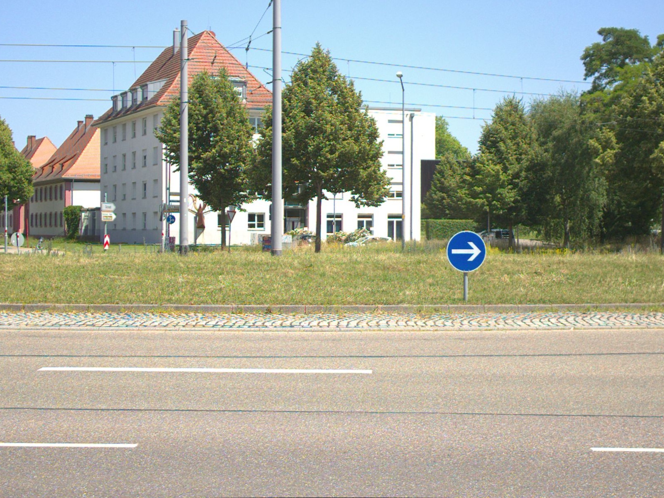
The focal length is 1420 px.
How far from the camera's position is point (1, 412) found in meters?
10.8

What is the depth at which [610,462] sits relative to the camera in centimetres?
865

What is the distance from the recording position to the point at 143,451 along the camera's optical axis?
29.6ft

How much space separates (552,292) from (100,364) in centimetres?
925

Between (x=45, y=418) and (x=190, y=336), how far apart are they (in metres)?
6.32

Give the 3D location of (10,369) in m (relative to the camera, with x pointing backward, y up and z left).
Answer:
(-13.45, -1.13, 3.05)

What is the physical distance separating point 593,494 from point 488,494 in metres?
0.58

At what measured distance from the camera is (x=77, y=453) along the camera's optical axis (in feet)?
29.6

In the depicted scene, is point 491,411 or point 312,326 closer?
point 491,411

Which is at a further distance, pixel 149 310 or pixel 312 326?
pixel 149 310

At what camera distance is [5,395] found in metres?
11.6

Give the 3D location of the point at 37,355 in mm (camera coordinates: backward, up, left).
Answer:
(-14732, -1095, 3051)

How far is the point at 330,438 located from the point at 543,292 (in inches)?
481

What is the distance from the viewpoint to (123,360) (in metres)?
14.2

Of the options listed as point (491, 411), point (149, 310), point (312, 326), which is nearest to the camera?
point (491, 411)

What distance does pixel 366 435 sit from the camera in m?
9.79

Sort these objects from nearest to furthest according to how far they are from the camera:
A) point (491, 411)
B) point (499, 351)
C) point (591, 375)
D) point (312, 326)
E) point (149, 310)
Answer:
point (491, 411), point (591, 375), point (499, 351), point (312, 326), point (149, 310)

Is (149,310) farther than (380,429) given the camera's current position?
Yes

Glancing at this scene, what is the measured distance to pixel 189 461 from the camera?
875 centimetres

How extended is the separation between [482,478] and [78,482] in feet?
7.61

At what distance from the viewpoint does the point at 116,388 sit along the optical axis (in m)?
12.1

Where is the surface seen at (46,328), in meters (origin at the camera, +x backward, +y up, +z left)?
(-17.75, -0.98, 3.57)

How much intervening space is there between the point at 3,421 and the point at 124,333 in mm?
7149
